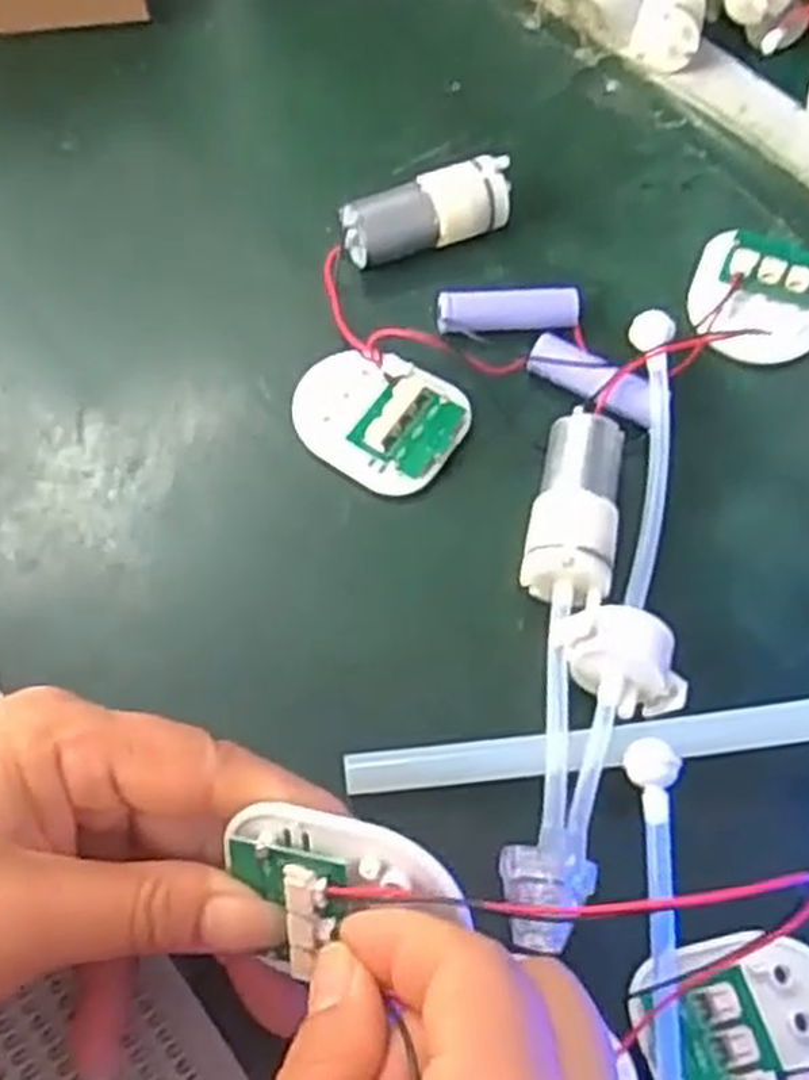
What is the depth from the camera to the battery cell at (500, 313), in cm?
37.4
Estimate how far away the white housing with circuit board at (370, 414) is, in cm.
35.1
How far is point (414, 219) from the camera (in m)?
0.38
